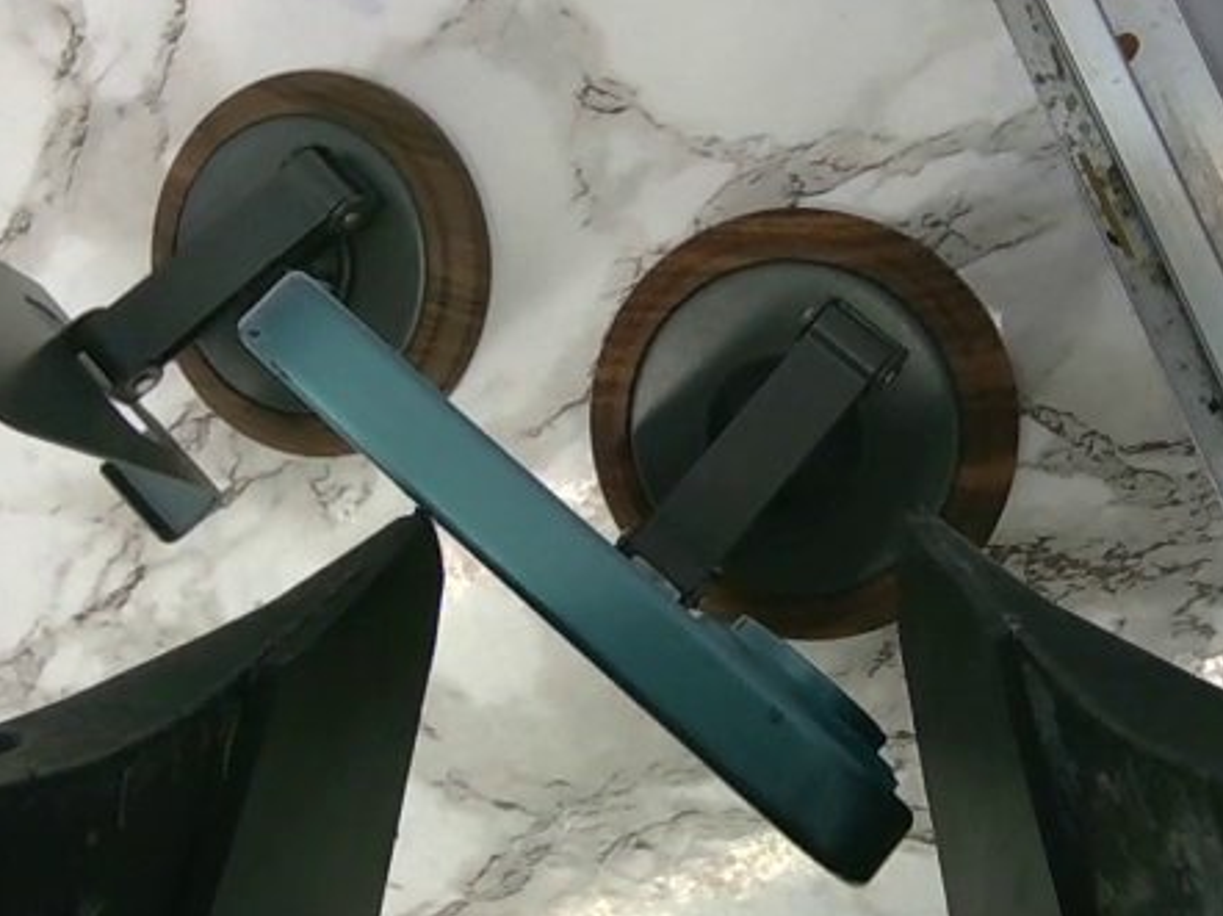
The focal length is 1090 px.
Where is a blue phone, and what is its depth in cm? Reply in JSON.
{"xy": [753, 709], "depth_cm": 7.9}
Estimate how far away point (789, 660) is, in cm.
8.7
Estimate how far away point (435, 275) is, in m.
0.251
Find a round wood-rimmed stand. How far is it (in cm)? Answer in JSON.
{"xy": [928, 444], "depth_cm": 22.3}
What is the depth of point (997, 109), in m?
0.224
